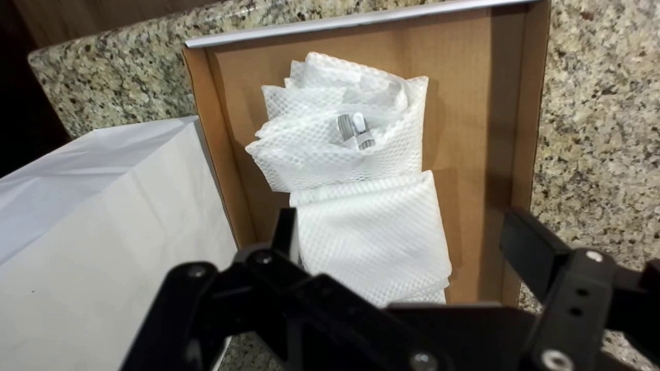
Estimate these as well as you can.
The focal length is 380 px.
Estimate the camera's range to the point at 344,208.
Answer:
Approximately 38.1 cm
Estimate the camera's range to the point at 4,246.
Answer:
Approximately 22.0 cm
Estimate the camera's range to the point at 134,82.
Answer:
Approximately 41.6 cm
